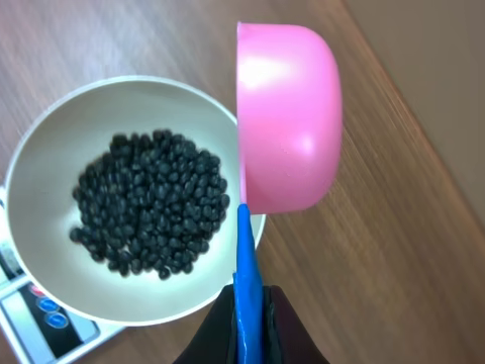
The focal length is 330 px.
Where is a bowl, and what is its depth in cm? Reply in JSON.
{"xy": [130, 104], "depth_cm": 25.4}
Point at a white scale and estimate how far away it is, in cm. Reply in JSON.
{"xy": [52, 337], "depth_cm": 26.2}
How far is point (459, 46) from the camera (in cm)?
32.6
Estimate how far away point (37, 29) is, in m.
0.325
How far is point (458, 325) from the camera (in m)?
0.368
